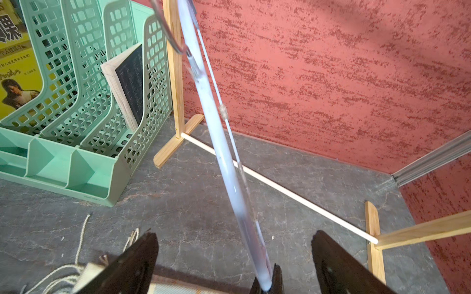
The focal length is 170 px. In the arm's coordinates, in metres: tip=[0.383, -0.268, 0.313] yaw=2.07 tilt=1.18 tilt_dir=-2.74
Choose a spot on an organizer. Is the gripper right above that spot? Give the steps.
Organizer: at (71, 150)
Going straight down, the gripper lands at: (199, 276)
Gap right in the image ≈ -0.289 m
Gap up in the image ≈ 0.185 m
Image right, in the arm's axes = (cos(yaw), sin(yaw)) = (cos(2.07), sin(2.07)) = (-0.479, 0.878)
Image up, in the arm's axes = (-sin(yaw), cos(yaw)) = (-0.878, -0.479)
Move = gap right × image right + gap up × image up = -0.289 × (-0.479, 0.878) + 0.185 × (-0.878, -0.479) = (-0.024, -0.342) m
Goal = tip + move = (0.383, -0.268) + (-0.024, -0.342) = (0.359, -0.610) m
Length of the move = √((-0.024)² + (-0.342)²) = 0.343 m
Lined up (within 0.02 m)? 0.343 ≥ 0.02, so no
